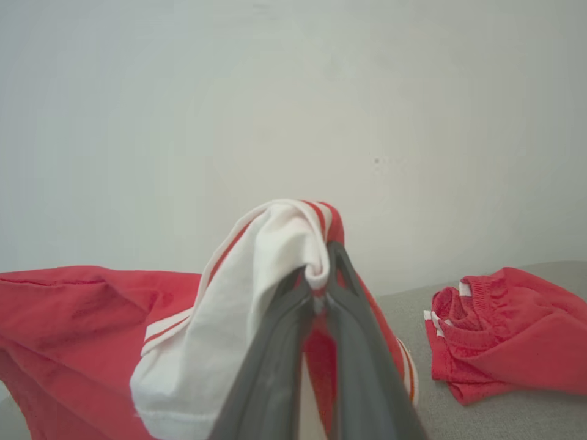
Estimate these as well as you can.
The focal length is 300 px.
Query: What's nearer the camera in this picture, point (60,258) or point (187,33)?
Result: point (187,33)
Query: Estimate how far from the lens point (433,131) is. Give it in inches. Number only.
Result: 19.3
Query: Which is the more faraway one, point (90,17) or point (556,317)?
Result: point (90,17)
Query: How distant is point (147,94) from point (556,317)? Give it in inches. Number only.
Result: 26.6
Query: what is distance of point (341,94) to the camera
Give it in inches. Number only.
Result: 20.0
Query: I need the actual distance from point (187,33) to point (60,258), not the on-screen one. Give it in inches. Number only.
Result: 21.5
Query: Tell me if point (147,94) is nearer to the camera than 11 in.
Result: nope
